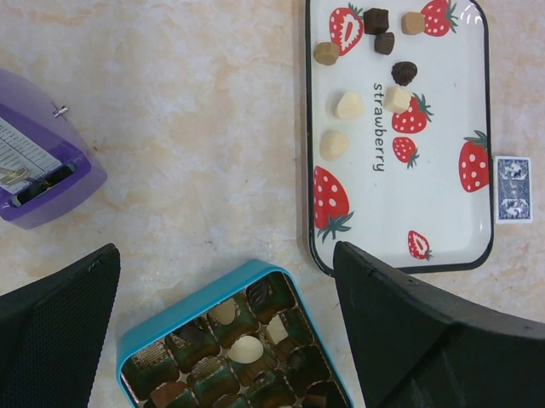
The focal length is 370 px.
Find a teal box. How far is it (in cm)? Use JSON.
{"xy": [229, 350], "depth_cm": 37.3}
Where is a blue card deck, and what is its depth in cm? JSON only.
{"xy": [513, 187], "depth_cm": 48.1}
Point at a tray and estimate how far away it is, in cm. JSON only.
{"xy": [407, 212], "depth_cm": 45.6}
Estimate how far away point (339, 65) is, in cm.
43.4
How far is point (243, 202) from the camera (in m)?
0.403
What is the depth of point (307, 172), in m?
0.408
